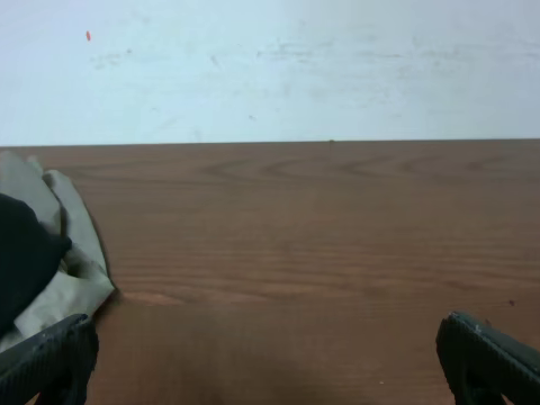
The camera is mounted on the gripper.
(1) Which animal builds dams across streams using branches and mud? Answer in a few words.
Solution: The beaver
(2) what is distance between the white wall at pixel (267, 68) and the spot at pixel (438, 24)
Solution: 26.2cm
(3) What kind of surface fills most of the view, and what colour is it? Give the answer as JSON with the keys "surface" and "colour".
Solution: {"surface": "wood-grain tabletop", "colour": "brown"}
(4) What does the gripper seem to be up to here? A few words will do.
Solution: Possibly handling or folding cloth
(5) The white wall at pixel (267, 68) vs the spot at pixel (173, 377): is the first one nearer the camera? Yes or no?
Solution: no
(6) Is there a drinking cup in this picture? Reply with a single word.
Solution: No
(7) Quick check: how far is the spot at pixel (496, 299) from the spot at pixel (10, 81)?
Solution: 68.6cm
